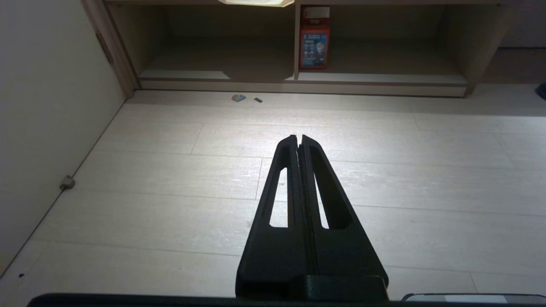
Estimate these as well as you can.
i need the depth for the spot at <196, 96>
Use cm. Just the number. 135.5
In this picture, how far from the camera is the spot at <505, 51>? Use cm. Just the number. 157.6
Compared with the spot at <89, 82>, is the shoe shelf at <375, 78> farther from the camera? Yes.
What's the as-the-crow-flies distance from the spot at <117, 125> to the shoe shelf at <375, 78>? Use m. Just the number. 1.184
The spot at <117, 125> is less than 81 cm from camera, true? No.
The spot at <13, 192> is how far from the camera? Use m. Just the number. 0.809
